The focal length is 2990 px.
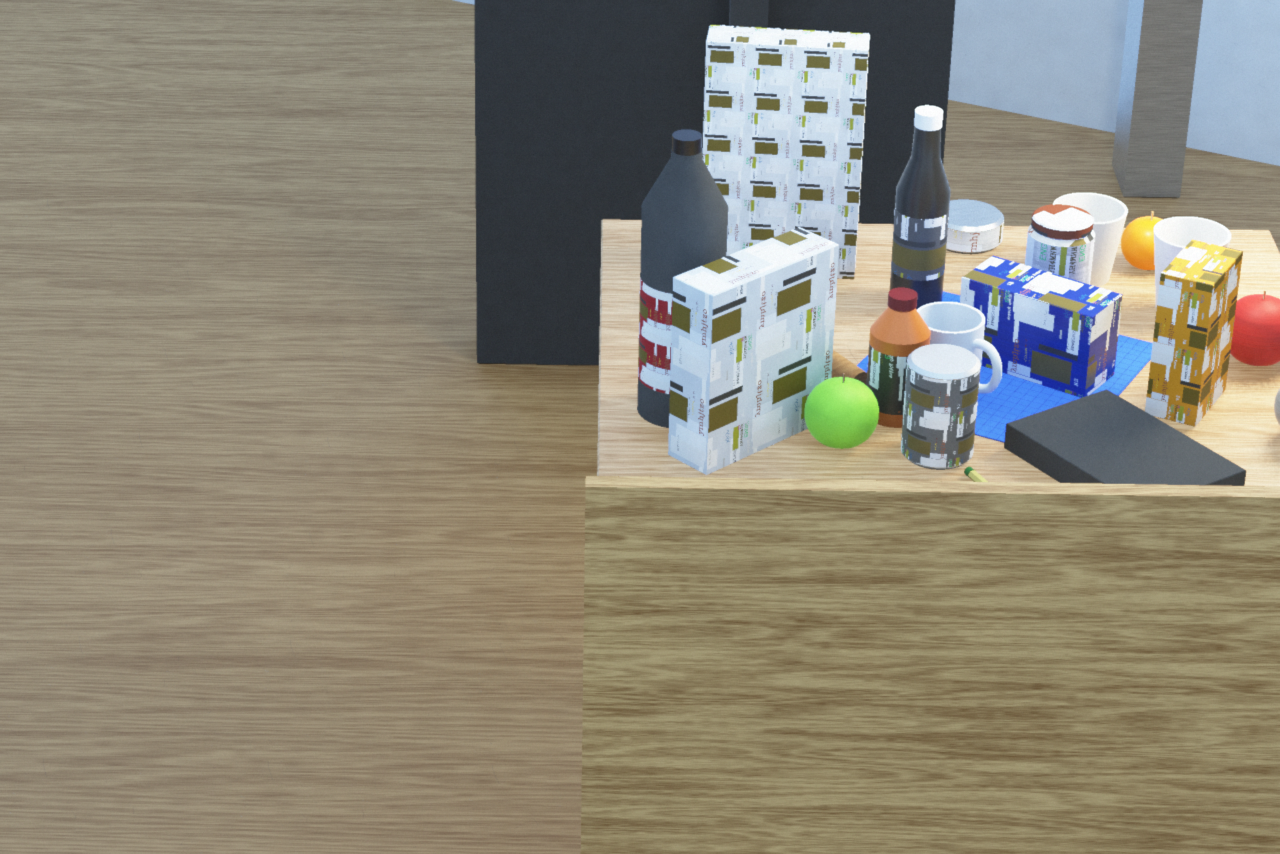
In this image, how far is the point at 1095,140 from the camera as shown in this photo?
5.797 meters

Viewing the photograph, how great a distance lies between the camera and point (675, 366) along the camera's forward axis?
2.997 meters

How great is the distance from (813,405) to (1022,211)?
99.96 inches

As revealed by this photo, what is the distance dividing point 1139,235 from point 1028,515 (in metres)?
0.815

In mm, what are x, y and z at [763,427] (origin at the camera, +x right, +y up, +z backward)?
(126, -1, -3053)

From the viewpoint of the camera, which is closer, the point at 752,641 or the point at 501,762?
the point at 752,641

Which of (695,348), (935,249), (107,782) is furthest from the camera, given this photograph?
(107,782)

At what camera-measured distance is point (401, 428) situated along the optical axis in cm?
472.7

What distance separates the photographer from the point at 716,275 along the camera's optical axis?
296.0cm

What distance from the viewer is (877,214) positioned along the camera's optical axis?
4.794 metres

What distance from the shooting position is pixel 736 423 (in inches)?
118.89

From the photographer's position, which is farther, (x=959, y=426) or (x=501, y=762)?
(x=501, y=762)

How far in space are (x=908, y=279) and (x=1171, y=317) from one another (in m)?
0.352

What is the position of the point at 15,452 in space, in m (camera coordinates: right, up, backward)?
(-0.968, -0.040, -4.634)

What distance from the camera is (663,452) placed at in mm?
3057

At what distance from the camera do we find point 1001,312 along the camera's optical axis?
10.475 feet

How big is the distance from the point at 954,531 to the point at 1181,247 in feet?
2.317
